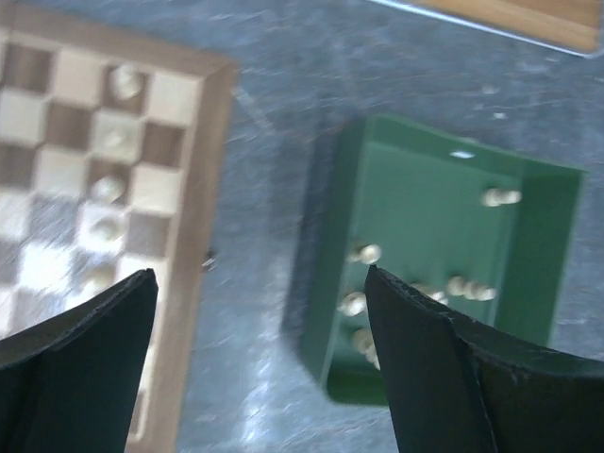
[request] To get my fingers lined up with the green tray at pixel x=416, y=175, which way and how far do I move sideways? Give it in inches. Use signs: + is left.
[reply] -5.1
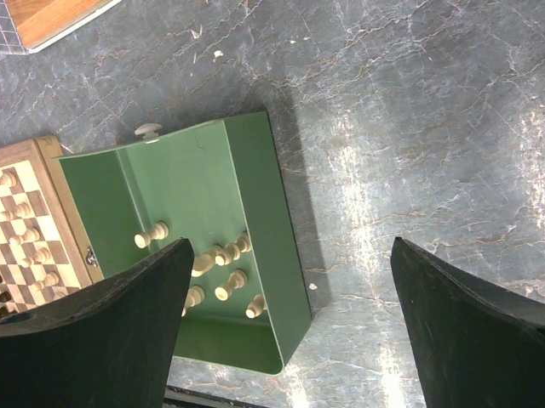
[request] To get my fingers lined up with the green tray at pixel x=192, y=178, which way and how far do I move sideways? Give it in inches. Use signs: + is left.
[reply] +3.5
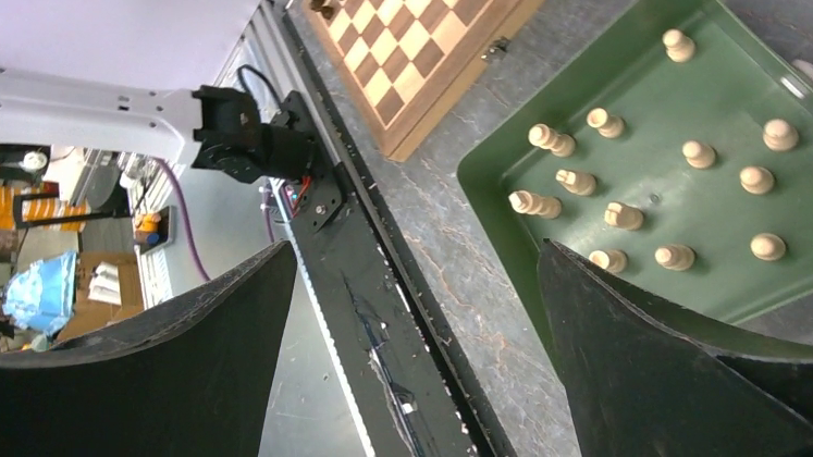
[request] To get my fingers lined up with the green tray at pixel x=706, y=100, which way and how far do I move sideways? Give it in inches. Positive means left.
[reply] -7.5
